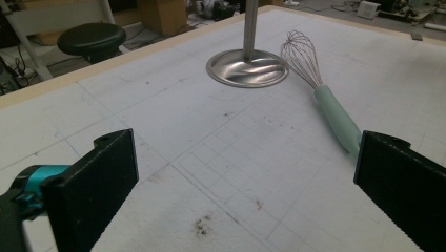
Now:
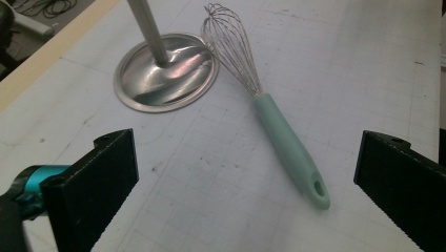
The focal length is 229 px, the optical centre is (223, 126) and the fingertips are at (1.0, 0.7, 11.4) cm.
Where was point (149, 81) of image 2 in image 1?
[234, 69]
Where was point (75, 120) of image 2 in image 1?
[173, 77]
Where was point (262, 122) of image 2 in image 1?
[318, 107]
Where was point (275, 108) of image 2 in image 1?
[332, 95]
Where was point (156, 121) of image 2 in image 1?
[233, 90]
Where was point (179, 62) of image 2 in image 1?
[259, 64]
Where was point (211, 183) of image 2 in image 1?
[270, 132]
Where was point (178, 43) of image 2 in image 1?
[260, 55]
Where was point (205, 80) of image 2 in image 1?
[276, 78]
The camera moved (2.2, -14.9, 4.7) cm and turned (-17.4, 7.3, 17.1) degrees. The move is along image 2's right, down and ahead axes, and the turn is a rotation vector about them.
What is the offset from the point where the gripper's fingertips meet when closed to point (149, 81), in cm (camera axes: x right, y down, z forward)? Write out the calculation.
In image 1: (234, 69)
Lens distortion: small
Without the rotation = (234, 69) rotated by (17.4, -7.3, -17.1) degrees = (173, -10)
Disparity in y = -10 - 81 = -91 px
Pixels from centre = -10 - 126 = -136 px
Depth = (focal length × move down - pixels from centre × move ahead) / disparity = (229 × (-14.9) - (-136) × 4.7) / (-91) = (-3412.1 - (-639.2)) / (-91) = -2772.9 / (-91) = 30.5 cm
Right of the camera = (x - centre x) × depth / focal length = (149 - 223) × 30.5 / 229 = -9.9 cm
Down from the camera = (y - centre y) × depth / focal length = (81 - 126) × 30.5 / 229 = -6.0 cm
Offset = (right, down, depth) - fingertips = (-9.9, -6.0, 30.5) - (1.0, 0.7, 11.4) = (-10.9, -6.7, 19.1) cm
Is that point where the fingertips would close? no
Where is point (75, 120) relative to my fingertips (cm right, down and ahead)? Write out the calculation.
In image 1: (173, 77)
Lens distortion: small
Without the rotation = (173, 77) rotated by (17.4, -7.3, -17.1) degrees = (108, 19)
Disparity in y = 19 - 120 = -101 px
Pixels from centre = 19 - 126 = -107 px
Depth = (focal length × move down - pixels from centre × move ahead) / disparity = (229 × (-14.9) - (-107) × 4.7) / (-101) = (-3412.1 - (-502.9)) / (-101) = -2909.2 / (-101) = 28.8 cm
Right of the camera ≈ -18.8 cm
Down from the camera ≈ -0.8 cm
Offset = (right, down, depth) - fingertips = (-18.8, -0.8, 28.8) - (1.0, 0.7, 11.4) = (-19.8, -1.5, 17.4) cm
Is that point where the fingertips would close? no
